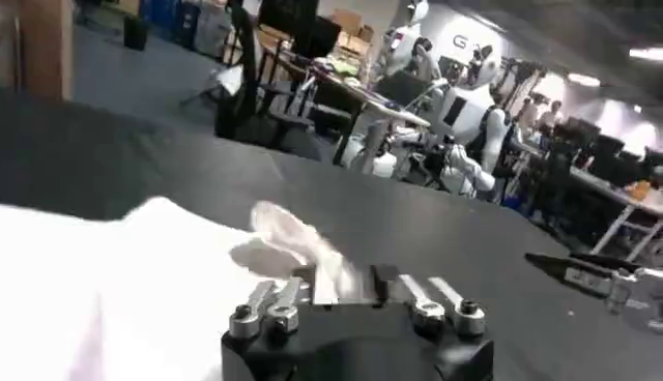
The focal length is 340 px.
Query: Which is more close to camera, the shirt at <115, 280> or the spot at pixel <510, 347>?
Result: the shirt at <115, 280>
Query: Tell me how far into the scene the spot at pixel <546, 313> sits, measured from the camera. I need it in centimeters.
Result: 41.5 cm
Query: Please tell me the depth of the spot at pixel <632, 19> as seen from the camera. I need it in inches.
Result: 171.5 in
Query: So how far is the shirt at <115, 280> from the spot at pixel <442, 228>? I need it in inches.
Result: 17.5 in
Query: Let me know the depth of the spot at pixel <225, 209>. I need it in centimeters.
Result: 36.8 cm
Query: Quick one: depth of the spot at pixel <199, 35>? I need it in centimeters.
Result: 534.4 cm
